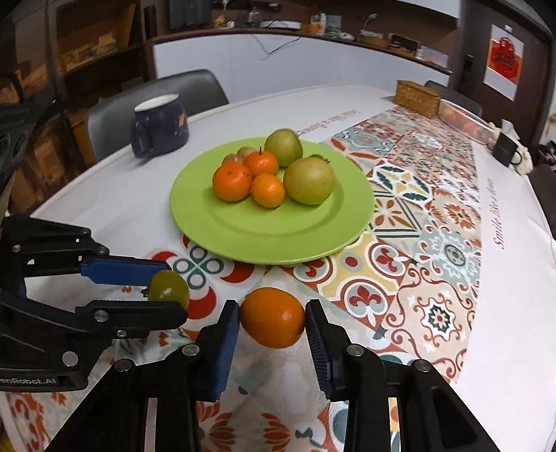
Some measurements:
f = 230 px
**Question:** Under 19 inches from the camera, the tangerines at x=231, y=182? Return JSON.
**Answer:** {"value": true}

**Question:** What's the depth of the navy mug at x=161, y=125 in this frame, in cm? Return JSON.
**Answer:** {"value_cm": 30.1}

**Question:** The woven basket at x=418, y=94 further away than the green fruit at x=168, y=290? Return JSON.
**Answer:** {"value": true}

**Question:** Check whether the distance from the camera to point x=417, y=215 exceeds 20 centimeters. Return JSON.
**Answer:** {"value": true}

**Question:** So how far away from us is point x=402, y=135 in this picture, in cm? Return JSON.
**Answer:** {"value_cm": 44.7}

